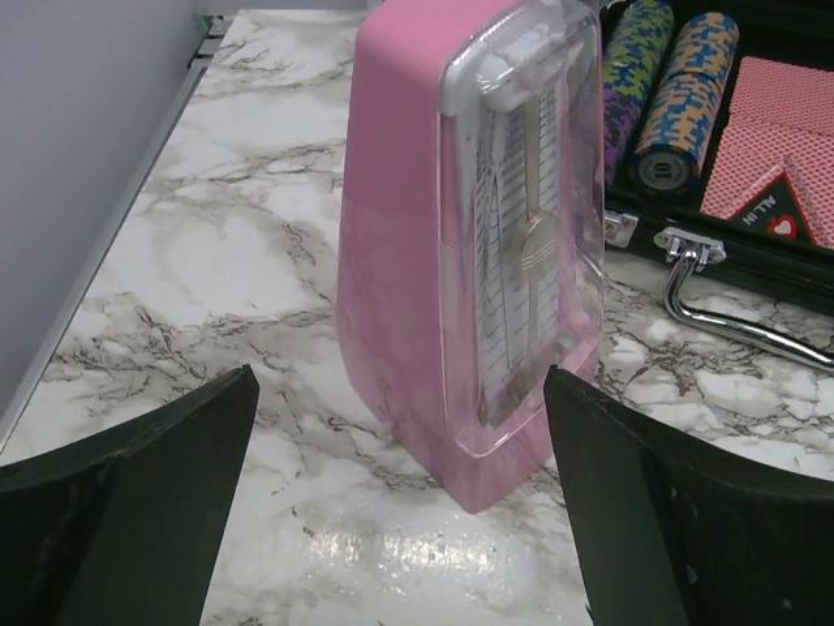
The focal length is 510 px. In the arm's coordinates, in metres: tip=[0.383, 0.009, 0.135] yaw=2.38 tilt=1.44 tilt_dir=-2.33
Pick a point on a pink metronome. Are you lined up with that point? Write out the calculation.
Pink metronome: at (471, 235)
Spot straight below the gripper: (421, 487)
Offset right in the picture ≈ 0.021 m
Offset up in the picture ≈ 0.021 m
Picture right, in the arm's axes = (cos(yaw), sin(yaw)) = (cos(2.38), sin(2.38)) = (-0.724, 0.690)
Picture up, in the arm's axes = (-sin(yaw), cos(yaw)) = (-0.690, -0.724)
Move = offset right * picture right + offset up * picture up = 0.021 * (-0.724, 0.690) + 0.021 * (-0.690, -0.724) = (-0.030, -0.001) m
Target = tip + move = (0.383, 0.009) + (-0.030, -0.001) = (0.353, 0.008) m
Length of the move = sqrt((-0.030)^2 + (-0.001)^2) = 0.030 m
Lined up (within 0.02 m)? 0.030 >= 0.02, so no
